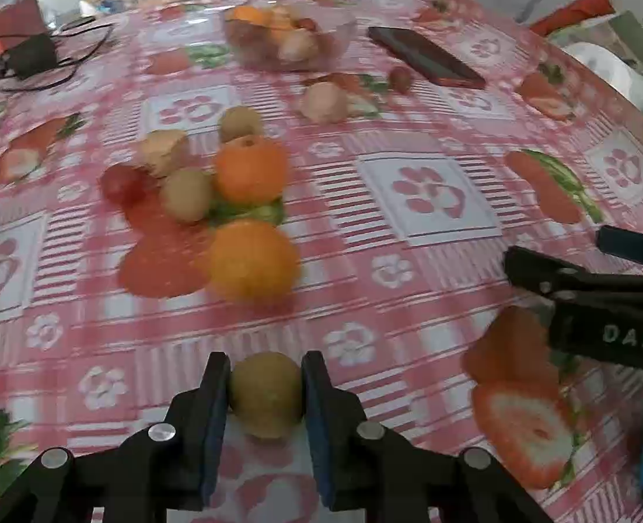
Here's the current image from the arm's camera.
<question>Locate the desk with one point.</question>
<answer>x=419, y=284</answer>
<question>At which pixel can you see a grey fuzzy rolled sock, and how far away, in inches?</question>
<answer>There isn't a grey fuzzy rolled sock in this view.</answer>
